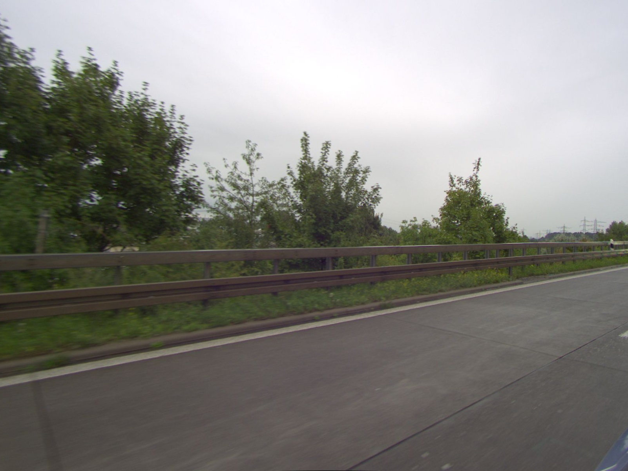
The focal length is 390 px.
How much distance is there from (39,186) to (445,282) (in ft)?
32.4

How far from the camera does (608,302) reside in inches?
322

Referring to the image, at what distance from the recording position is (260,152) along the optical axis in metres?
18.1

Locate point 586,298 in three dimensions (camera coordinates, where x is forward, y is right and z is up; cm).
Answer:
(881, 636, -140)

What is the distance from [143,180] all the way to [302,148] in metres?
6.05

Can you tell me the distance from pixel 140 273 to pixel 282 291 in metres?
3.24

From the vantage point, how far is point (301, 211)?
51.5 feet

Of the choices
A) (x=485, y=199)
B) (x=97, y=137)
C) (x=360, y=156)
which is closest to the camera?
(x=97, y=137)

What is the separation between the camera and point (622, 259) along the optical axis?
19.5 meters

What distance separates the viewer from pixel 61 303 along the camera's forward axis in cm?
501

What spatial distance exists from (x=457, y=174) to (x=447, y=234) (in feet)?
16.6

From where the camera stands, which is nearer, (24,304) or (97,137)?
(24,304)

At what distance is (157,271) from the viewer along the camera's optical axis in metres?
7.66

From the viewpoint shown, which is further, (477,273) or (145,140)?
(477,273)

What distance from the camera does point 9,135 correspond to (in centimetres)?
932

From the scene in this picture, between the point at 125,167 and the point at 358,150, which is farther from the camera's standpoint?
the point at 358,150

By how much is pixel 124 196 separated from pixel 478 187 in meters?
18.9

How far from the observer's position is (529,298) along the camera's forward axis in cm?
873

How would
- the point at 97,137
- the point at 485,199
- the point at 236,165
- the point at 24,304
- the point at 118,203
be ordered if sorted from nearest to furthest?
the point at 24,304 < the point at 97,137 < the point at 118,203 < the point at 236,165 < the point at 485,199

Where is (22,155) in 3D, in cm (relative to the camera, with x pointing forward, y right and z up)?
(979, -709, 188)

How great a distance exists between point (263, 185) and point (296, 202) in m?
4.38

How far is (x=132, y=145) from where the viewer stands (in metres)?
11.7

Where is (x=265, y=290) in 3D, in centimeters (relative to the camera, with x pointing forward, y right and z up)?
(674, -83, -90)
